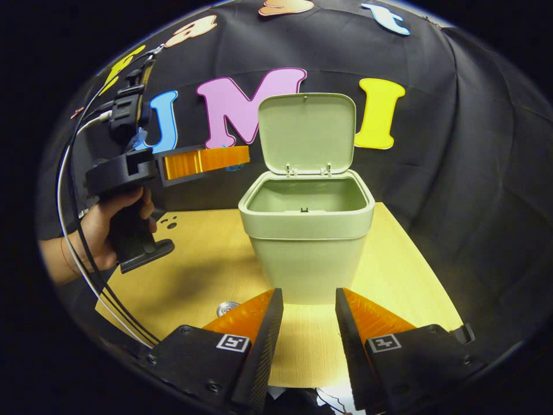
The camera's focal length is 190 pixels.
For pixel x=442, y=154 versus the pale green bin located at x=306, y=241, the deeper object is pixel x=442, y=154.
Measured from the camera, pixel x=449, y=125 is 40 cm away.
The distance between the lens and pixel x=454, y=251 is 48 cm.
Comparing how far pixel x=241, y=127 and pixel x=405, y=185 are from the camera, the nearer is pixel x=241, y=127.
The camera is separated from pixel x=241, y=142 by 58 cm.
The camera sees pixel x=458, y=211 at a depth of 46 cm.
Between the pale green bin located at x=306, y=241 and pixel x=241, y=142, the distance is 47 cm.
